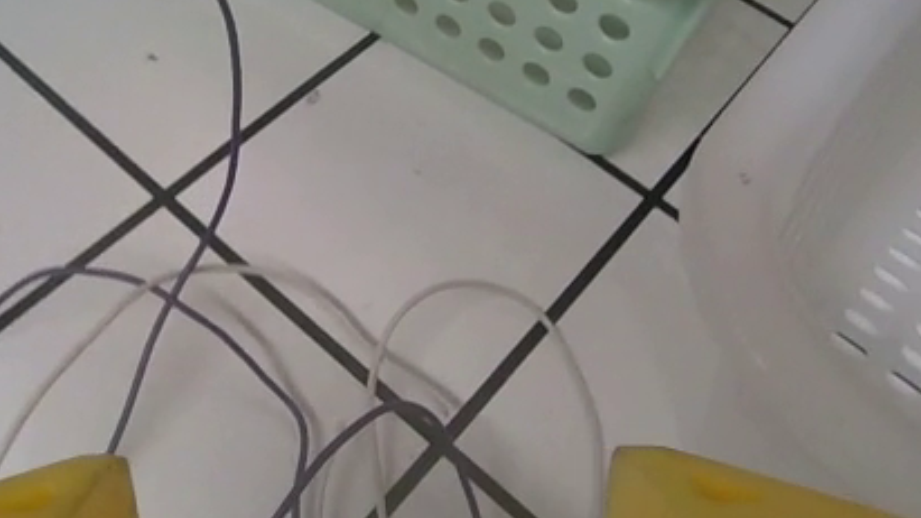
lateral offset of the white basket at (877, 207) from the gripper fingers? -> right: 15.3 cm
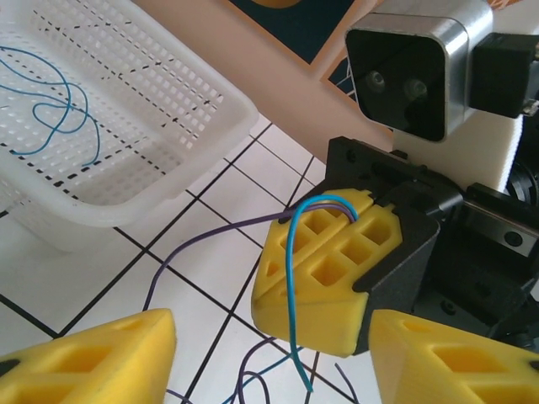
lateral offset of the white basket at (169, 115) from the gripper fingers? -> left: 12.5 cm
